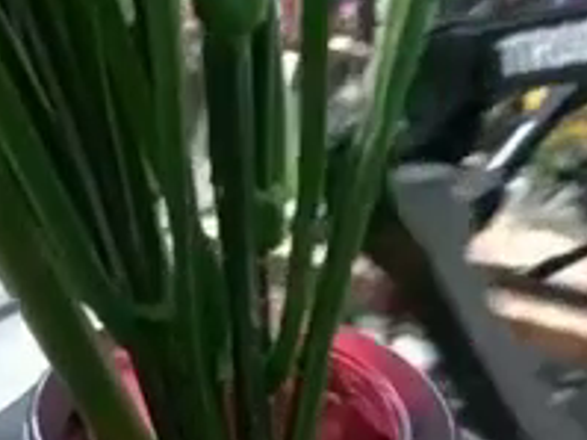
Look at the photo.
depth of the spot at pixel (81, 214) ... 8.0 cm
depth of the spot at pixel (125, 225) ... 8.2 cm
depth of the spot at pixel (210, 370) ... 8.7 cm
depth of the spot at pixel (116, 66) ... 7.7 cm
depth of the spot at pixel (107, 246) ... 8.2 cm
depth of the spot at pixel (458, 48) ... 56.8 cm
